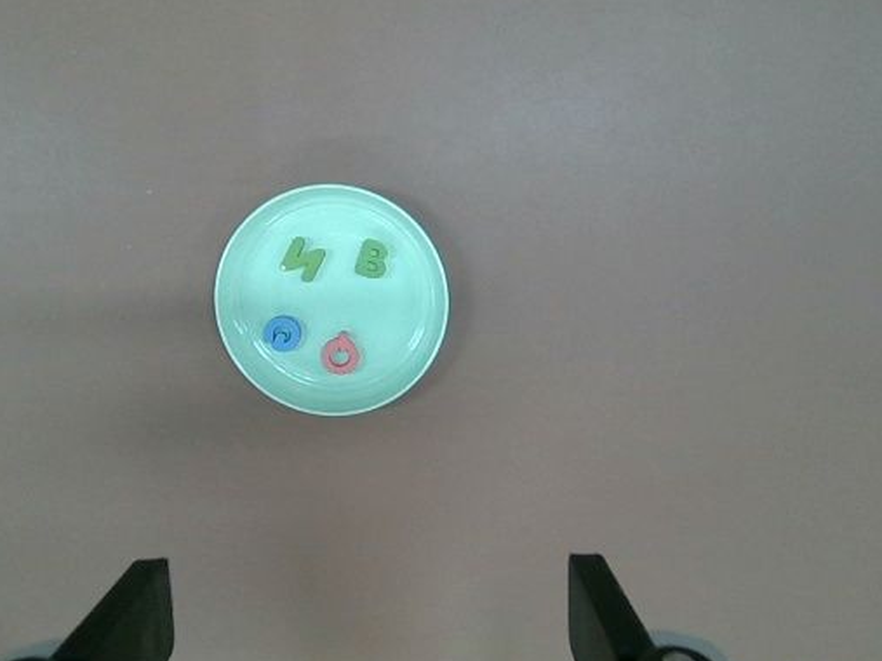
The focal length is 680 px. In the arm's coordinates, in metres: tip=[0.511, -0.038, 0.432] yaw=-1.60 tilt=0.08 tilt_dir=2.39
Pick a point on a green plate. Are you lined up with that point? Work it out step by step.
Green plate: at (402, 322)
Where the gripper would land: (423, 304)
Error right in the image ~ -0.019 m
Error up in the image ~ -0.016 m
Image right, in the arm's axes = (cos(yaw), sin(yaw)) = (cos(-1.60), sin(-1.60)) = (-0.029, -1.000)
Image up, in the arm's axes = (-sin(yaw), cos(yaw)) = (1.000, -0.029)
Move = error right * image right + error up * image up = -0.019 * (-0.029, -1.000) + (-0.016) * (1.000, -0.029) = (-0.015, 0.019) m
Goal = tip + move = (0.511, -0.038) + (-0.015, 0.019) = (0.496, -0.019) m
Length of the move = sqrt((-0.015)**2 + 0.019**2) = 0.024 m
Lined up (within 0.02 m)? 0.024 >= 0.02, so no
